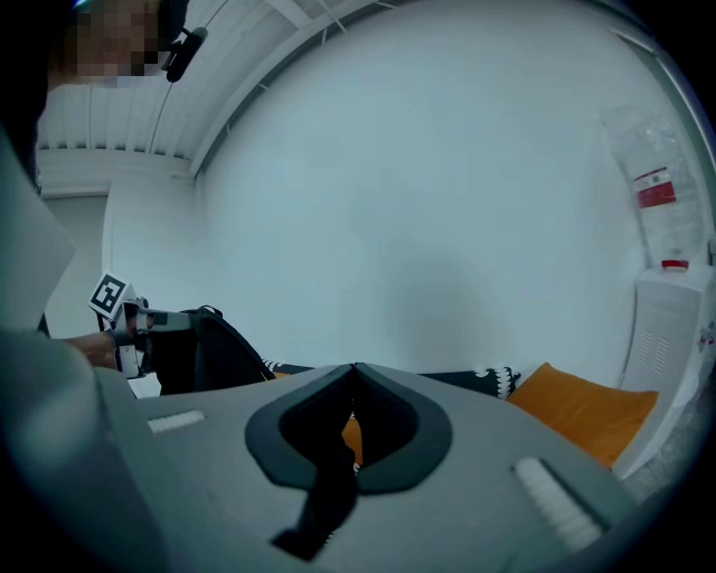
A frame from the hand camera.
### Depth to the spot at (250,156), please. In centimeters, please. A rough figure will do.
The distance between the lens and the spot at (250,156) is 106cm.

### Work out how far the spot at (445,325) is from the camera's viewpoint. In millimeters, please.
The distance from the camera to the spot at (445,325) is 602mm.

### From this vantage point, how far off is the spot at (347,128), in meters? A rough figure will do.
The estimated depth of the spot at (347,128) from the camera is 0.67m.

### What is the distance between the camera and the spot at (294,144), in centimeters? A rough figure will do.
Looking through the camera, the spot at (294,144) is about 83cm away.

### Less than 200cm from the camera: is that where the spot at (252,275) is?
yes

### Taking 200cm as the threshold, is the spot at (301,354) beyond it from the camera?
no

